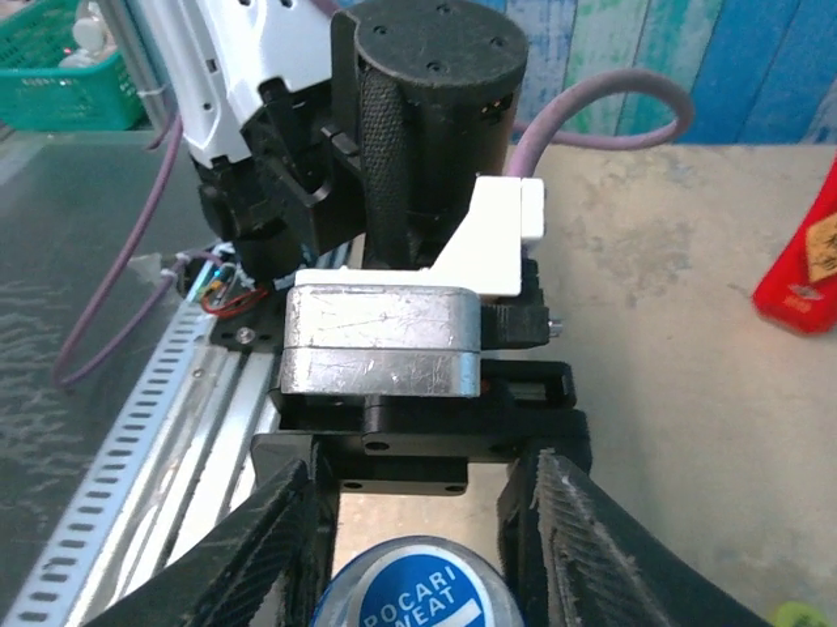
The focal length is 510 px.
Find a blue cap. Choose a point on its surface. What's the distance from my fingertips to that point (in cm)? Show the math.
Where the fingertips would meet: pixel (426, 485), depth ~ 9.6 cm
Blue cap: pixel (419, 602), depth ~ 10.1 cm
Forward = object depth - fingertip depth = 10.1 - 9.6 = 0.5 cm
Right of the fingertips ~ -0.1 cm
Down from the fingertips ~ 2.5 cm
Distance = sqrt(forward**2 + right**2 + down**2) = sqrt(0.5**2 + (-0.1)**2 + 2.5**2) = 2.6 cm
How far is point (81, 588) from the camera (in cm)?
32.3
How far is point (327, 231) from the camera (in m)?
0.24
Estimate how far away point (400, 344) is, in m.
0.10
